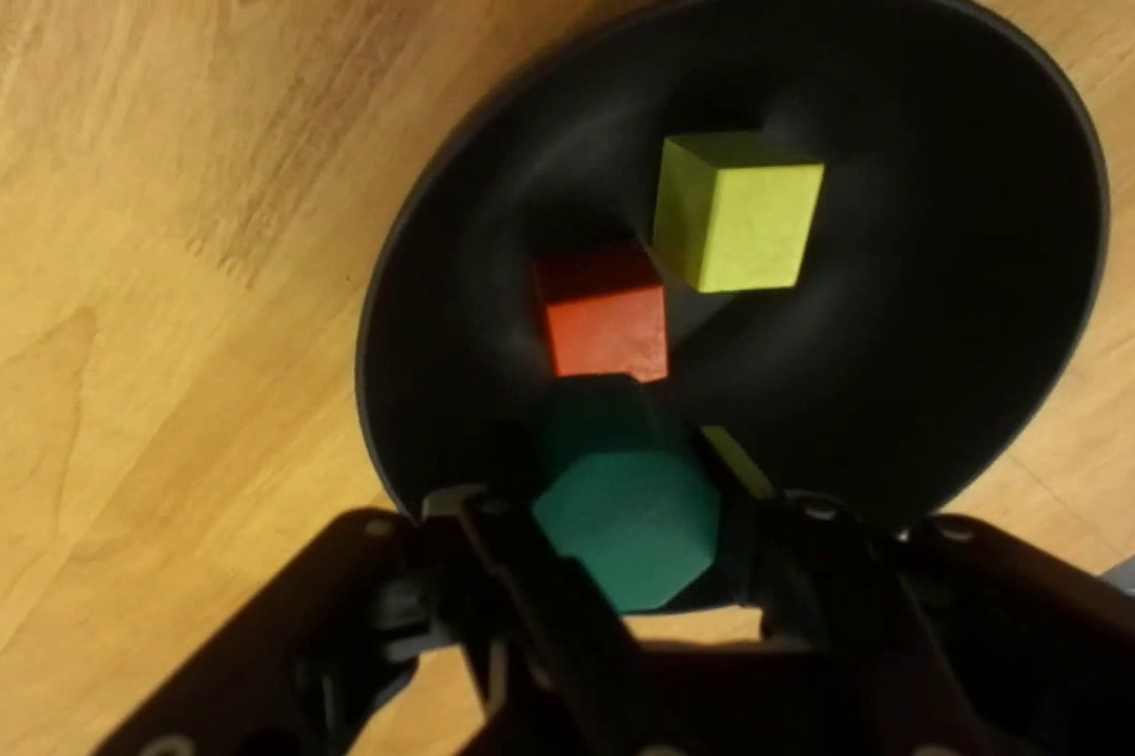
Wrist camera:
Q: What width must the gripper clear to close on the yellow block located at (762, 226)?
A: 41 millimetres
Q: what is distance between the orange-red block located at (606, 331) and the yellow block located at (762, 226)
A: 48 millimetres
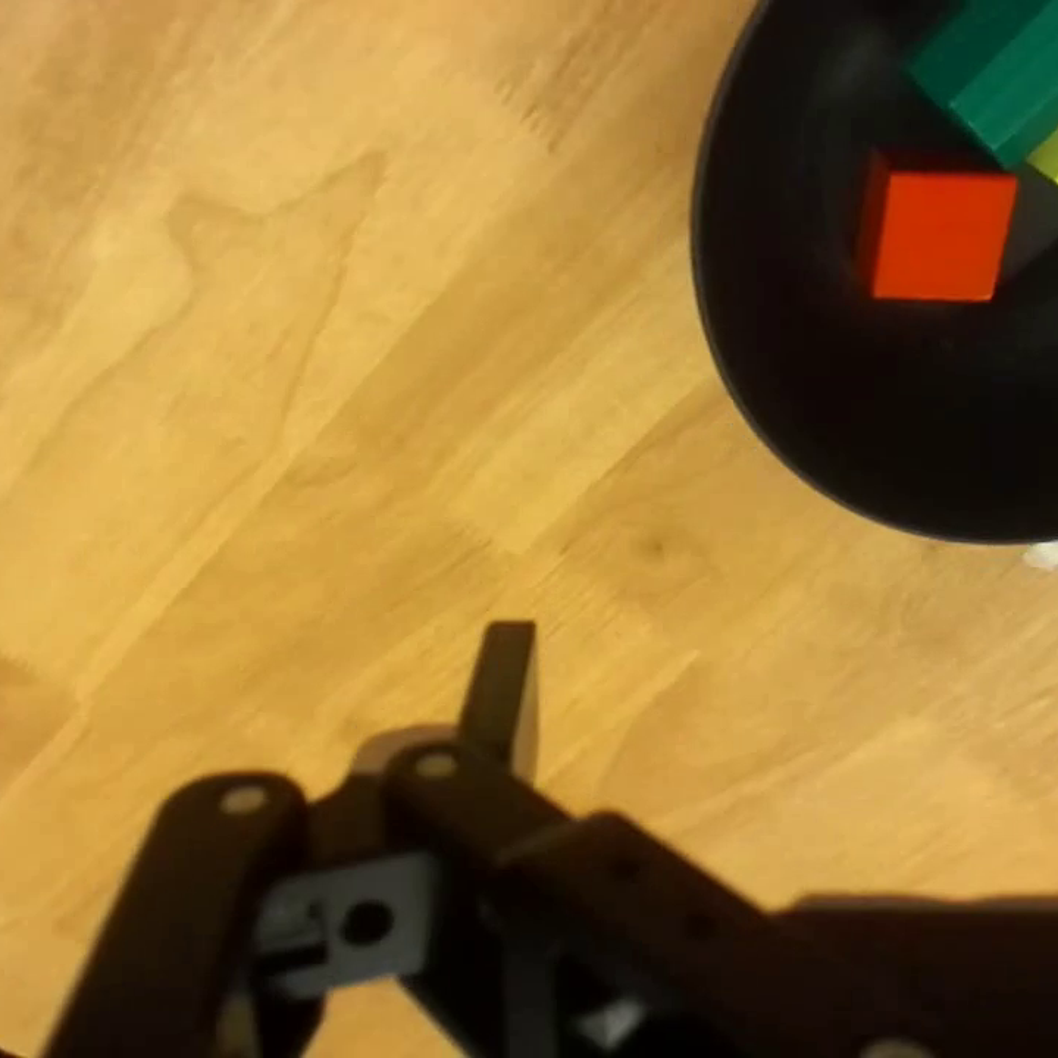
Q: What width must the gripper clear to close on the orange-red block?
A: 35 millimetres
